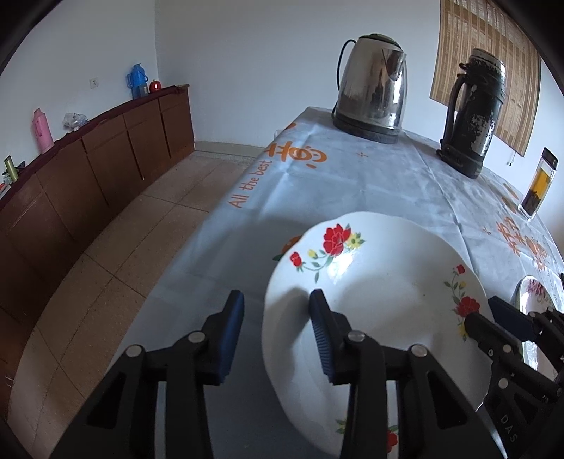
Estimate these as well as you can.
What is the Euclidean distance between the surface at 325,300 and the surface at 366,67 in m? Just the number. 0.442
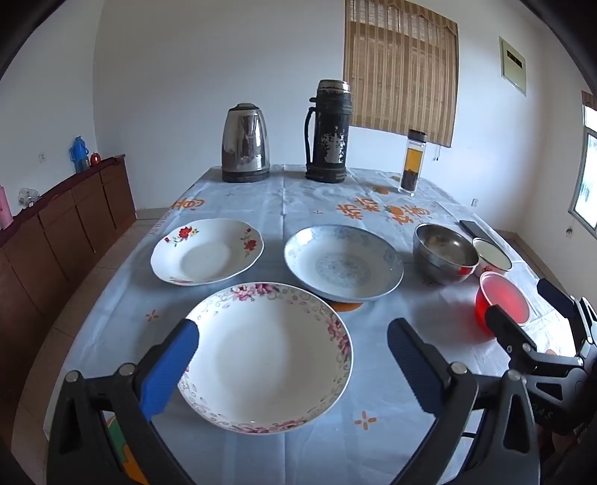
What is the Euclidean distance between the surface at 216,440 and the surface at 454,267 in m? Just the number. 0.357
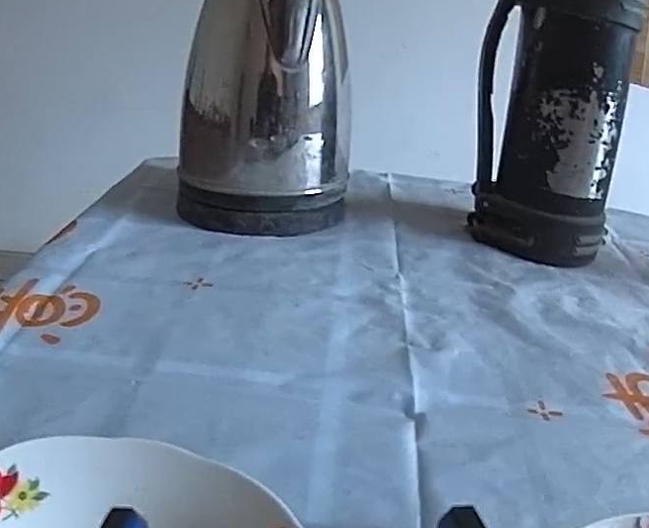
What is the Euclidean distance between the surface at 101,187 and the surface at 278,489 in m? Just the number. 1.862
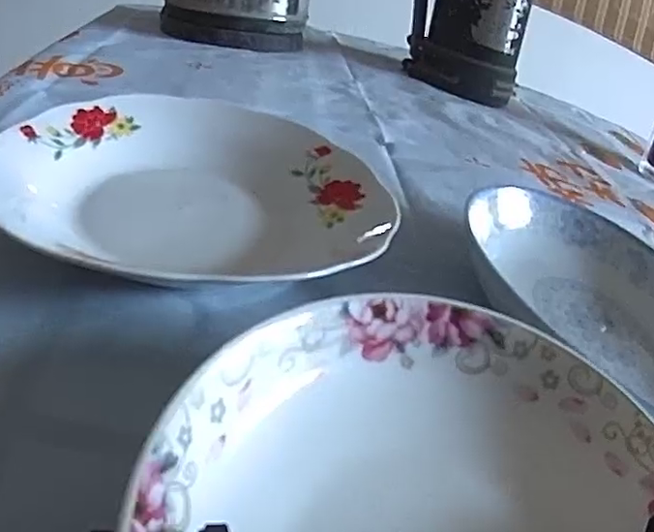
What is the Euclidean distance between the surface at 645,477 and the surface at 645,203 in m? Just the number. 0.449
